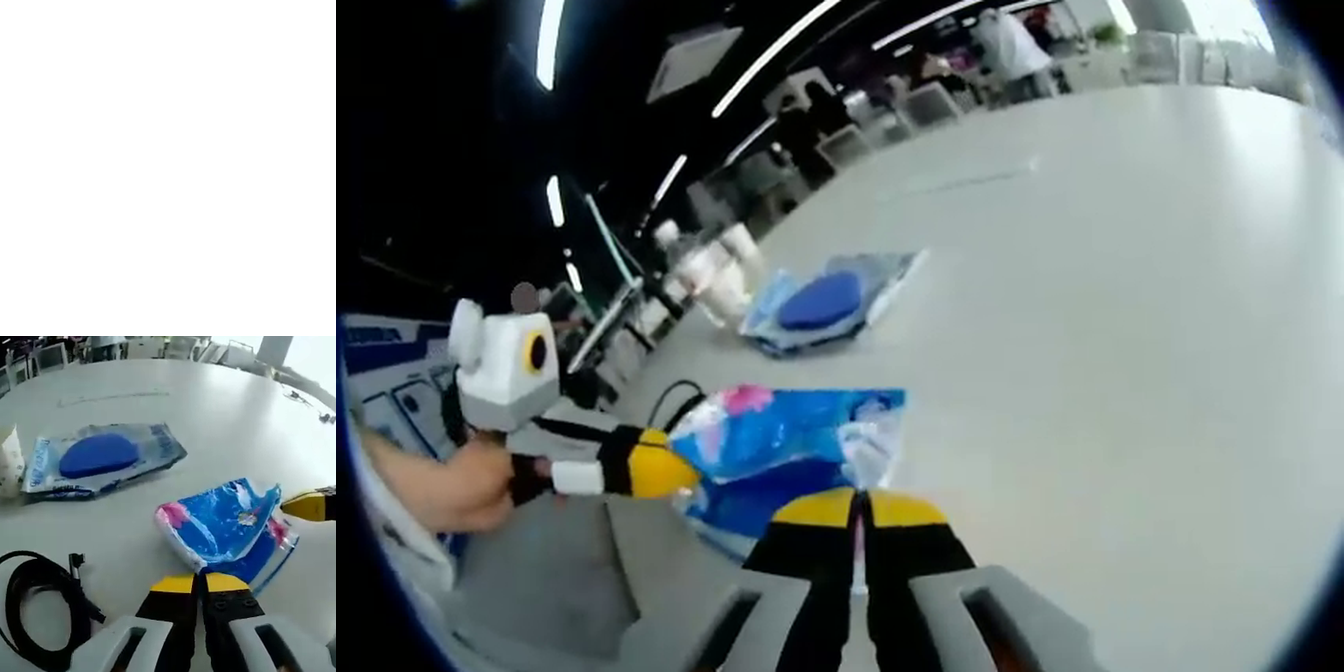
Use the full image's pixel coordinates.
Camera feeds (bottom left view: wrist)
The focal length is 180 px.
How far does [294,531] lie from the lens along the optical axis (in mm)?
190

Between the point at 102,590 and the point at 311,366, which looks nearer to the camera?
the point at 102,590

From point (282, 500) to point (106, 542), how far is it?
0.232 m

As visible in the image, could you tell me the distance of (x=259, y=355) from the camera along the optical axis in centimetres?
185.5

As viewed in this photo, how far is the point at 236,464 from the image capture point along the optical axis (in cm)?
25.6

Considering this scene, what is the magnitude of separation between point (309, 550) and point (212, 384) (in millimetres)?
593

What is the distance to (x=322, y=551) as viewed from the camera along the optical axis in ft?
0.564

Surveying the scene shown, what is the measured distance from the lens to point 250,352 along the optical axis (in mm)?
1490

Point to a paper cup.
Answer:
[3,459]

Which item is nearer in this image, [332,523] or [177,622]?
[177,622]

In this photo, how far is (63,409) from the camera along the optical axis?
329 millimetres

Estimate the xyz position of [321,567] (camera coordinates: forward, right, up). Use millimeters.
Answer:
(158, 190, -85)

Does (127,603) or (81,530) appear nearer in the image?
(127,603)

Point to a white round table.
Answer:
[228,413]

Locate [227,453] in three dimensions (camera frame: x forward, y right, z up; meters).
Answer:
(0.271, 0.094, 0.081)

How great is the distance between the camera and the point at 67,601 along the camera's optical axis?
0.121 m

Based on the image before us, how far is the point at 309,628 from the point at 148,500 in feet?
0.769

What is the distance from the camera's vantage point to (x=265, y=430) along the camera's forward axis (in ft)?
1.131

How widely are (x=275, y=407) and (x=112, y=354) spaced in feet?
8.381

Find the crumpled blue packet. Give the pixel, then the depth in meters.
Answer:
(223, 525), 0.154 meters
